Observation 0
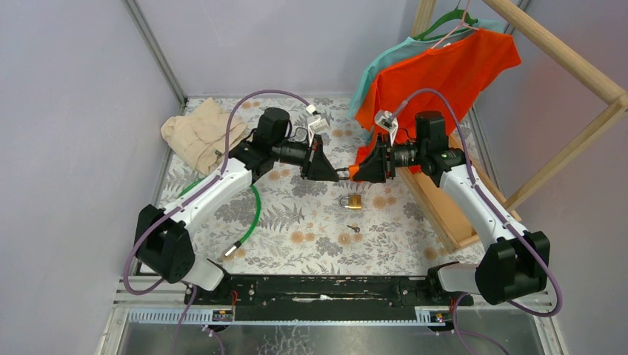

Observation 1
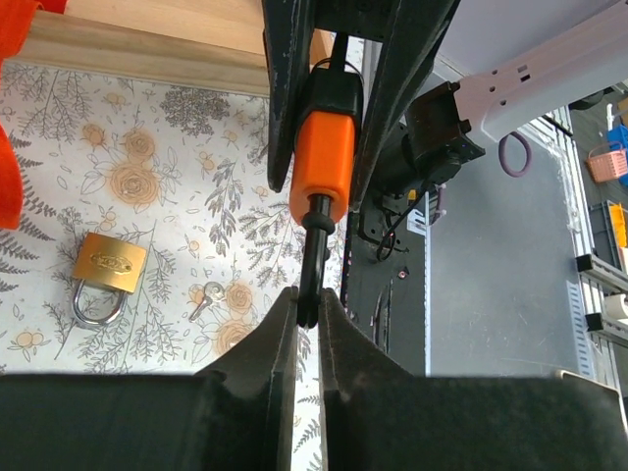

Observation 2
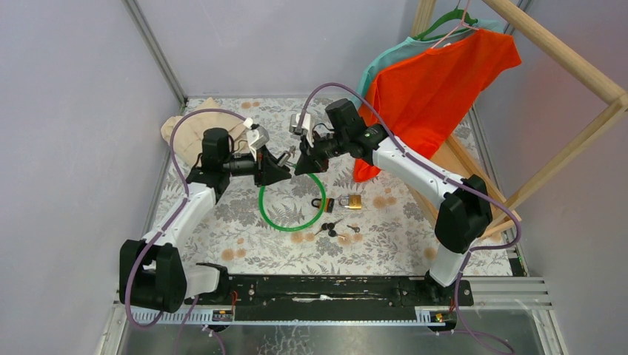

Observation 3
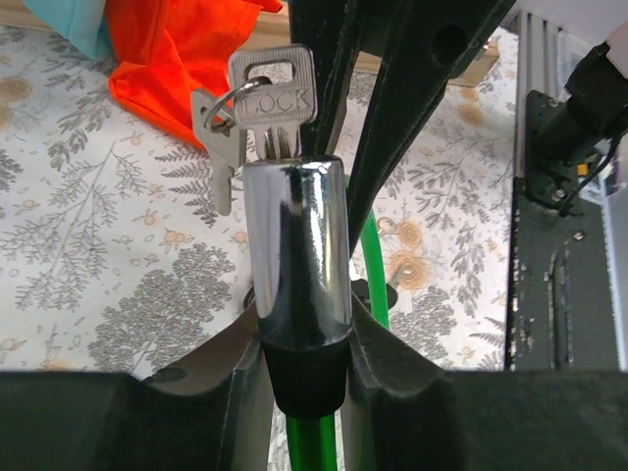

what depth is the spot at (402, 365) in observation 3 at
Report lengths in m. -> 0.079
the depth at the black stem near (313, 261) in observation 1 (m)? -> 0.129
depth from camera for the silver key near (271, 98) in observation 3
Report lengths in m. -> 0.090
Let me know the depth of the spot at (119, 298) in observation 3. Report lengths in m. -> 0.333
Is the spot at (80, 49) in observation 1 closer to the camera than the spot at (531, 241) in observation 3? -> Yes
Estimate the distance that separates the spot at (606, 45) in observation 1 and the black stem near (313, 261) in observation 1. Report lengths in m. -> 0.365
